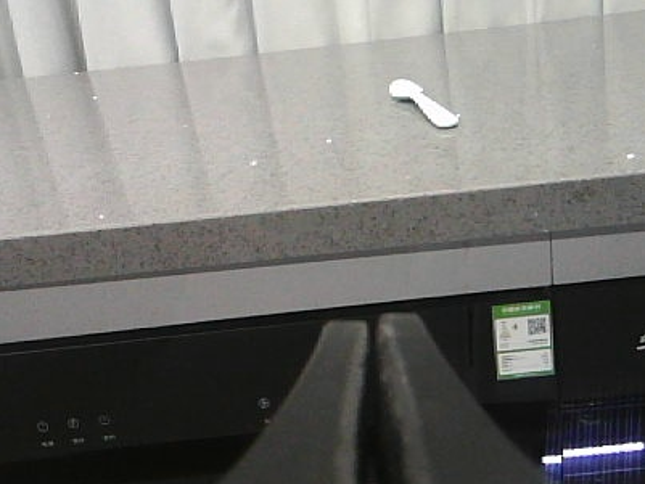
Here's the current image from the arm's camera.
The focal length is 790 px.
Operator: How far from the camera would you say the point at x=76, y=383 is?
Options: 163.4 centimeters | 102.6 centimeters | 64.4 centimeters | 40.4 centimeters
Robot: 64.4 centimeters
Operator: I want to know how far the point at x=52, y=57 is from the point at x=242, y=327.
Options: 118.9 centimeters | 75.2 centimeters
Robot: 75.2 centimeters
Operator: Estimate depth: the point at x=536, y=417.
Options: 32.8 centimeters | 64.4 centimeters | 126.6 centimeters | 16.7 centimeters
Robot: 64.4 centimeters
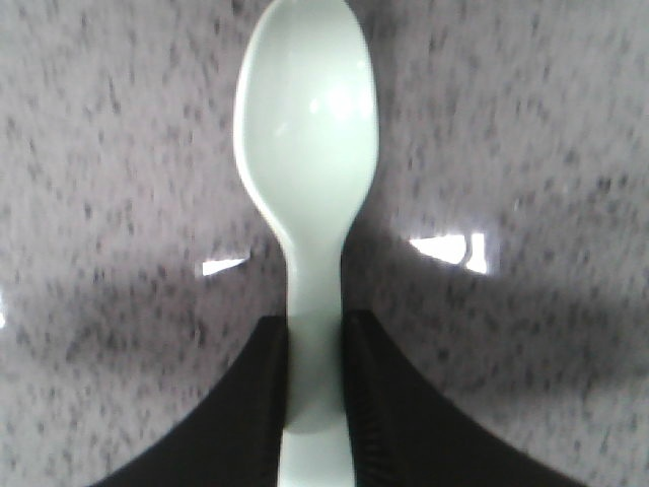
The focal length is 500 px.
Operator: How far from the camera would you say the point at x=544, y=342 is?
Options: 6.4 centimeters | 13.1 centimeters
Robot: 13.1 centimeters
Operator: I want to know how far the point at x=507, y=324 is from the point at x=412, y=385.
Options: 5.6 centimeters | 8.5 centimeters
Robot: 5.6 centimeters
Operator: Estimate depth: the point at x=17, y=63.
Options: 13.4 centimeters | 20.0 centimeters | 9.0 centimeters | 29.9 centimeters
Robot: 13.4 centimeters
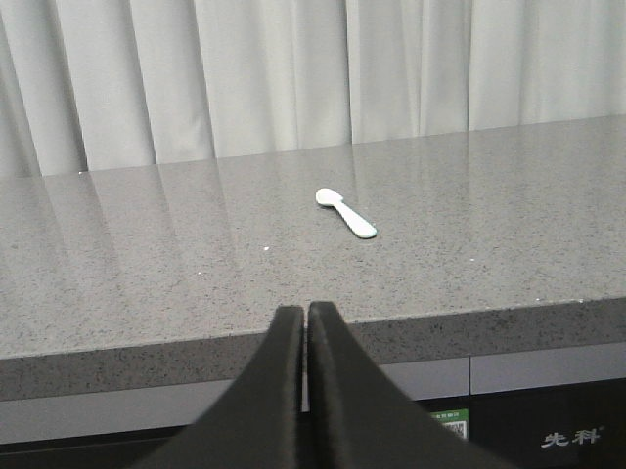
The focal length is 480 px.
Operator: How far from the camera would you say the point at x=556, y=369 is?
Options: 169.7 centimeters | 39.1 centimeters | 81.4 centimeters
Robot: 39.1 centimeters
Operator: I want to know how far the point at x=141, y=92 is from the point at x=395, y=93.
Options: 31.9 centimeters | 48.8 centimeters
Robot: 48.8 centimeters
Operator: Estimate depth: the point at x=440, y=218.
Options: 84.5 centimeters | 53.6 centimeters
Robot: 53.6 centimeters
